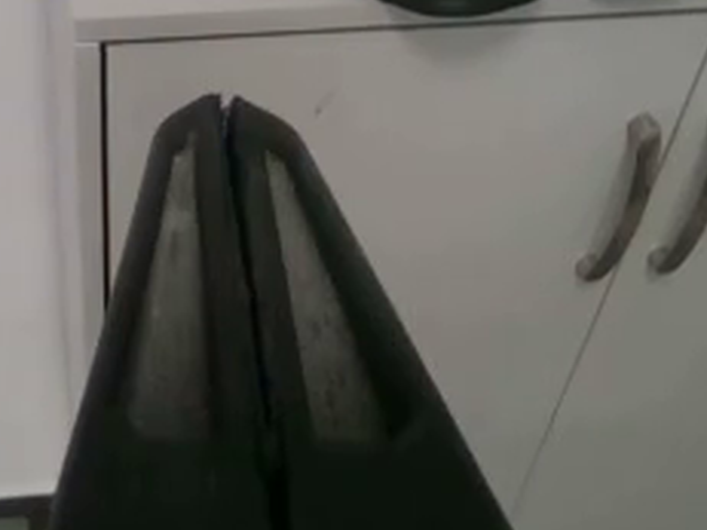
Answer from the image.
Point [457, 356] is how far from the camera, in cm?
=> Point [457, 356] sits about 45.6 centimetres away.
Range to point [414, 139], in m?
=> About 0.357 metres.
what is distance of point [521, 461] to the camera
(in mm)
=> I'd estimate 534 millimetres.
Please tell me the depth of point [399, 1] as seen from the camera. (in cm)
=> Its depth is about 30.5 centimetres.
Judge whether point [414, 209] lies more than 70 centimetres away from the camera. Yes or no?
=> no
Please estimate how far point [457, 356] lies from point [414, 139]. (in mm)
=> The distance is about 131 millimetres.
